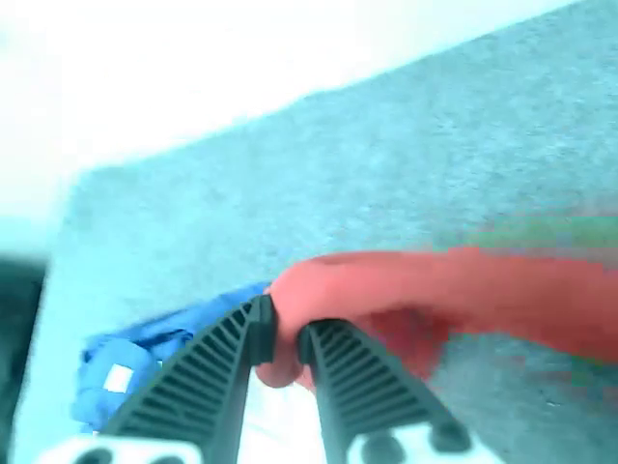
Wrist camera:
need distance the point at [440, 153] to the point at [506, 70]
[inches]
around 4.3 inches

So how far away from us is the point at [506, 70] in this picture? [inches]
around 17.2 inches

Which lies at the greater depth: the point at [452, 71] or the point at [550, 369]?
the point at [452, 71]

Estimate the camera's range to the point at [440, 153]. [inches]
around 16.6 inches

